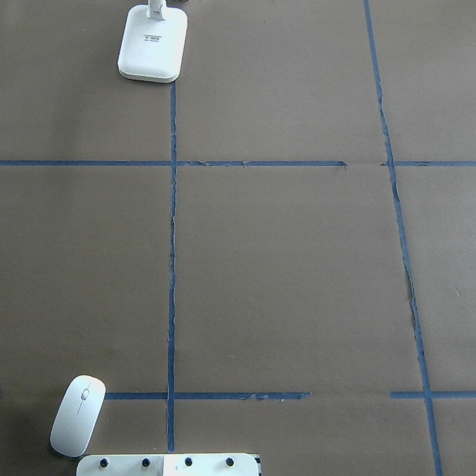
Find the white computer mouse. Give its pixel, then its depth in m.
(82, 401), 0.729 m
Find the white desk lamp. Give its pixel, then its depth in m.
(151, 49), 0.957 m
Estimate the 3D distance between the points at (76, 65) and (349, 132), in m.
0.545
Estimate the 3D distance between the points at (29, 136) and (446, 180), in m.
0.766
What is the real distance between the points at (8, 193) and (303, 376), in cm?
58.3
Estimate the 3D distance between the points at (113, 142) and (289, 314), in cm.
43.7
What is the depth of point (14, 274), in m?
0.819
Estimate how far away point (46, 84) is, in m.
0.950
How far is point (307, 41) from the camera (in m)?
0.989
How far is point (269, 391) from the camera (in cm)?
76.0
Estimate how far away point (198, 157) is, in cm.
89.9
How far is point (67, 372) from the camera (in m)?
0.766
